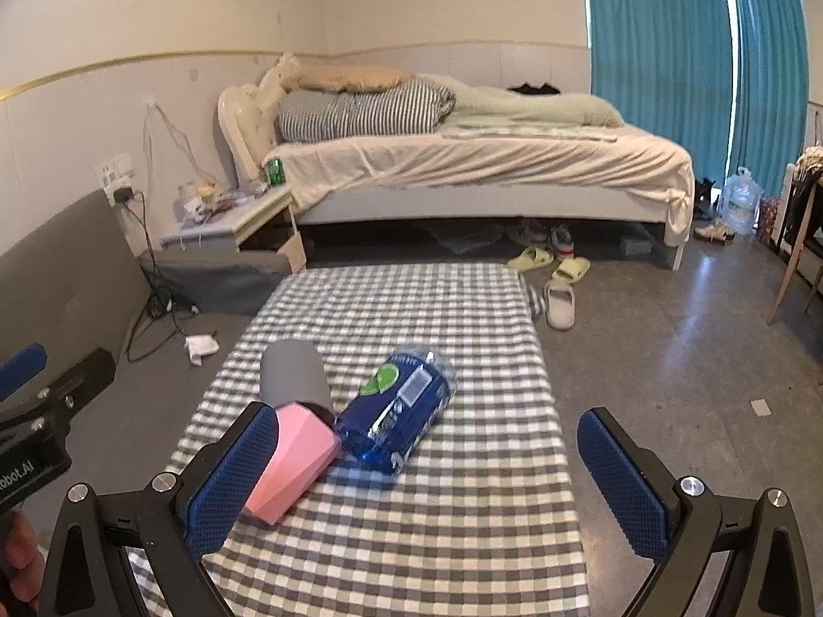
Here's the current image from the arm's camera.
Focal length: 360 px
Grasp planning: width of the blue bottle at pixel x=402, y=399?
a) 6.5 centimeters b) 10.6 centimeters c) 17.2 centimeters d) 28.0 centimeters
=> a)
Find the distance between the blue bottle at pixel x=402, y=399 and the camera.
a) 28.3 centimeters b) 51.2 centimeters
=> a)
